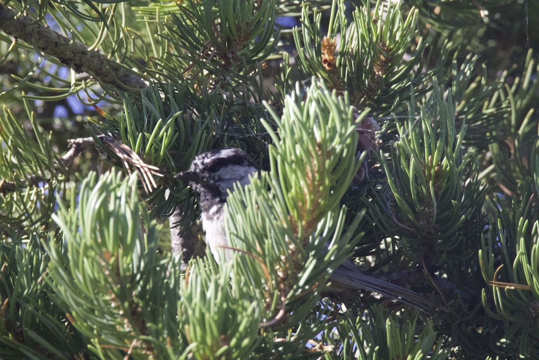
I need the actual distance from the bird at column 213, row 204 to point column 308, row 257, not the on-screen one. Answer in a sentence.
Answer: The bird at column 213, row 204 and point column 308, row 257 sit about 4.7 inches from each other.
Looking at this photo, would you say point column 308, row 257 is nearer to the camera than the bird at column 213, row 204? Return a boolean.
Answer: true
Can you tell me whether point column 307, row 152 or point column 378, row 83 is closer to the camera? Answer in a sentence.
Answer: Of point column 307, row 152 and point column 378, row 83, nearest the camera position is point column 307, row 152.
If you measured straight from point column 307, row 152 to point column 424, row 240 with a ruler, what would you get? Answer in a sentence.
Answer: Measured in 3D, the distance from point column 307, row 152 to point column 424, row 240 is 3.6 inches.
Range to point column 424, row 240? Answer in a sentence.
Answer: From the viewpoint of this photo, point column 424, row 240 is 11.9 inches away.
